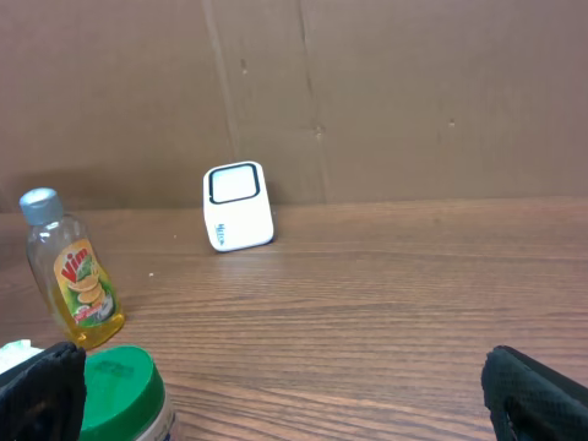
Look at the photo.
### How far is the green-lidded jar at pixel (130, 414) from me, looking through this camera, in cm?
approx. 22.6 centimetres

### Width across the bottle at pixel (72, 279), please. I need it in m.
approx. 0.060 metres

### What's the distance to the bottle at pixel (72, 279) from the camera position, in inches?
approx. 15.0 inches

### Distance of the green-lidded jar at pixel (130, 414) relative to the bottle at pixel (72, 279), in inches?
approx. 8.0 inches

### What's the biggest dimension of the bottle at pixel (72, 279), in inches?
approx. 6.5 inches

